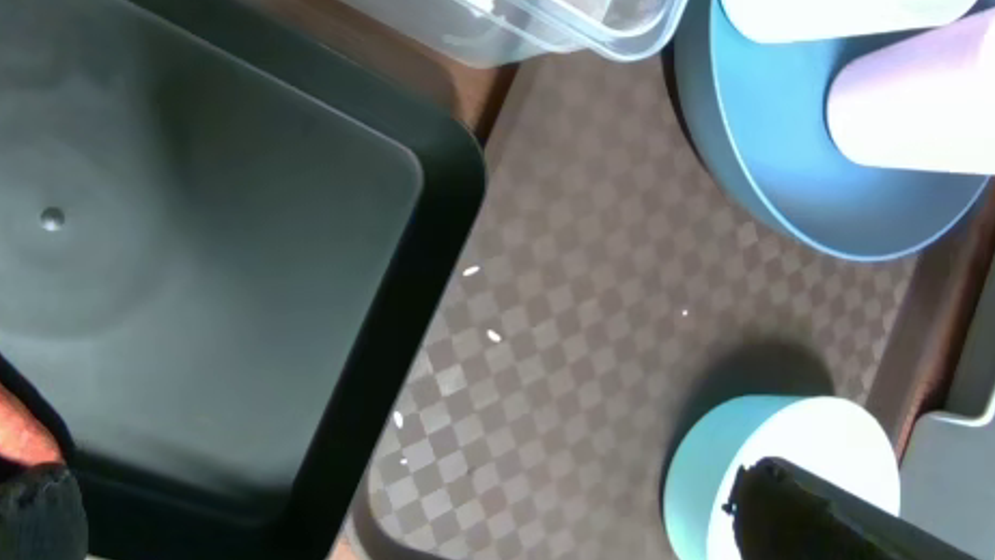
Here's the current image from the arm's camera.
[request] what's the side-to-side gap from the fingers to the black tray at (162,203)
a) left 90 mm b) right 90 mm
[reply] a) left 90 mm
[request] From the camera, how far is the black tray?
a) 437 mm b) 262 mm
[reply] b) 262 mm
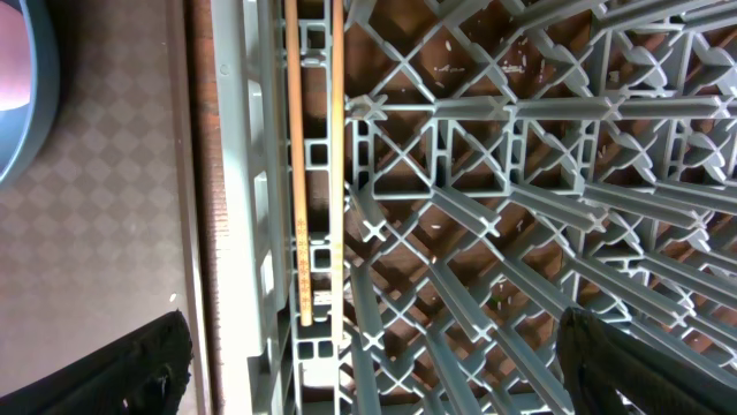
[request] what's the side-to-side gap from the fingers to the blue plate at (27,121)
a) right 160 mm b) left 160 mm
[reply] b) left 160 mm
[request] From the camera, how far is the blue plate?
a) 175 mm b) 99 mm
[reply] a) 175 mm
